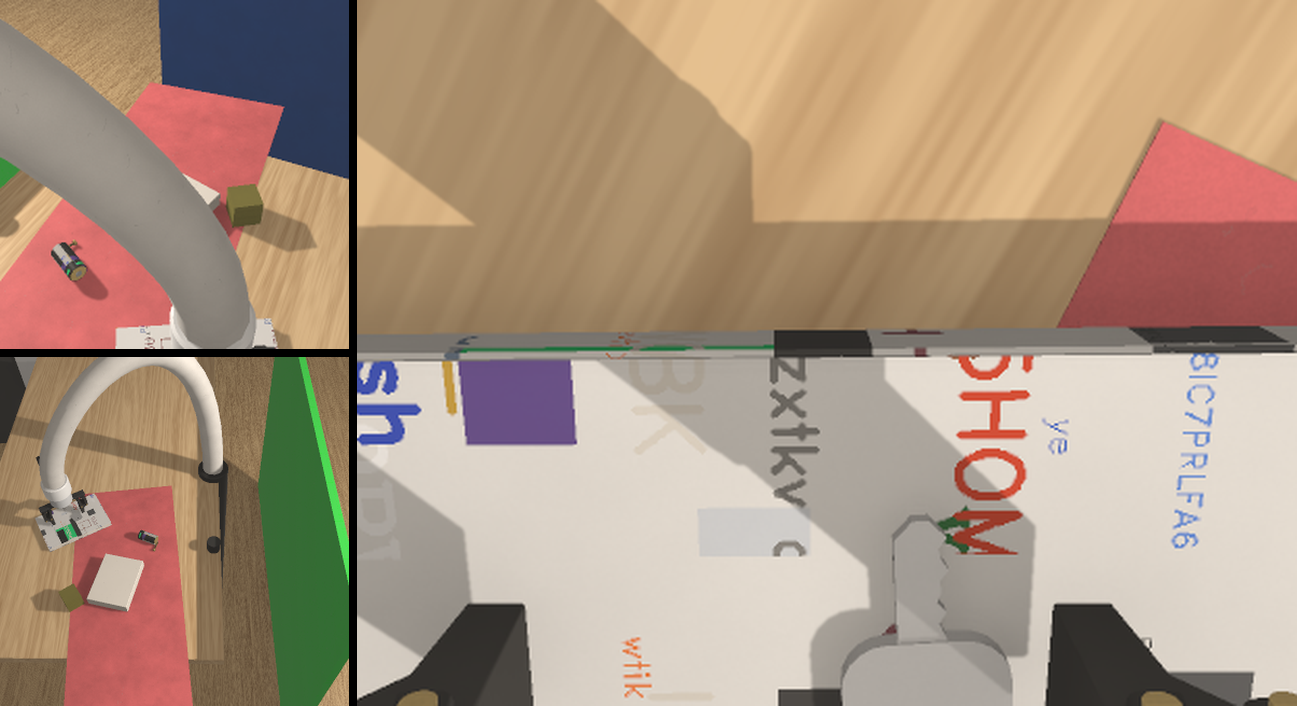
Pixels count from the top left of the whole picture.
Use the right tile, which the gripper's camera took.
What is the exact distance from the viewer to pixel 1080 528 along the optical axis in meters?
0.15

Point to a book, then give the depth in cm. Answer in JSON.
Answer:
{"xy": [777, 527], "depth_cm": 14.7}

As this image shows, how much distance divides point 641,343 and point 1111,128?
0.250 ft

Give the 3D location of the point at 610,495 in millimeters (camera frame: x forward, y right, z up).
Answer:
(145, -32, -21)

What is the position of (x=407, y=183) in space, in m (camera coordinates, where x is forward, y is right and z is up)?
(0.144, -0.063, 0.025)

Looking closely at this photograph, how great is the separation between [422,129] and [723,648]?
9.1 centimetres

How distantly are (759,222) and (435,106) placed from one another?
0.166 ft

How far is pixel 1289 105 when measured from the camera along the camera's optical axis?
146 millimetres

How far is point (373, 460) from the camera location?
5.58 inches

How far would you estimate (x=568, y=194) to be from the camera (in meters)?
0.14

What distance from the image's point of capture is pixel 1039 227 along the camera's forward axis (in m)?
0.15

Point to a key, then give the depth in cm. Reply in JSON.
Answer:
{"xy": [925, 686], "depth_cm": 15.2}

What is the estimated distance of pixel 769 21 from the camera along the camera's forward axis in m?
0.14

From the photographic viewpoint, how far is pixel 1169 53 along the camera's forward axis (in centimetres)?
14.4

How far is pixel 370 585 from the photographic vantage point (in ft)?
0.48
